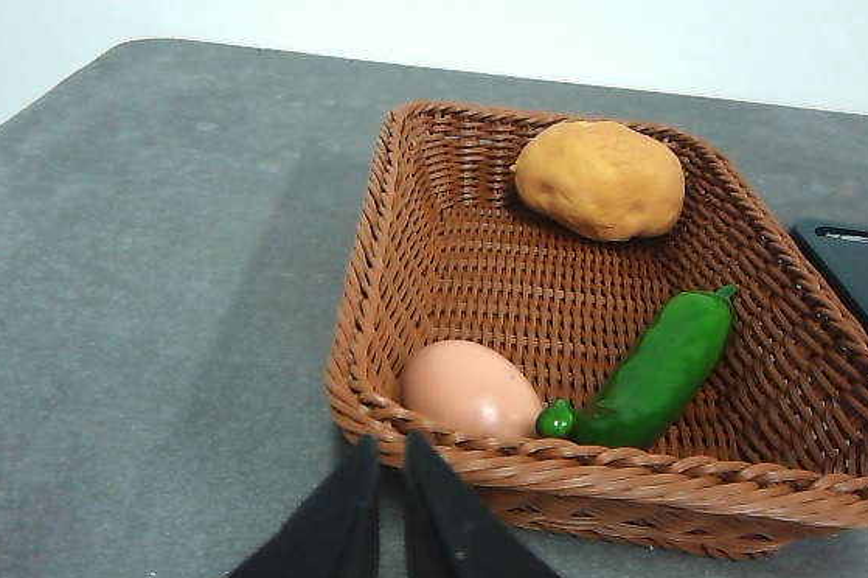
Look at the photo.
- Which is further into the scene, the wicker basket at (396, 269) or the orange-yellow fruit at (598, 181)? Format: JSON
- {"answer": "orange-yellow fruit"}
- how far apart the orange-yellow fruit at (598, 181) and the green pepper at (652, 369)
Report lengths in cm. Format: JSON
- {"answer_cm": 13.0}
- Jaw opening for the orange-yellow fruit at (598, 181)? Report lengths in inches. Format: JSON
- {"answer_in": 2.6}
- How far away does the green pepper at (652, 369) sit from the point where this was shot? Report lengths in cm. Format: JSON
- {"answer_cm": 27.5}
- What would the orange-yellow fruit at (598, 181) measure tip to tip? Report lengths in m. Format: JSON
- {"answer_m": 0.091}
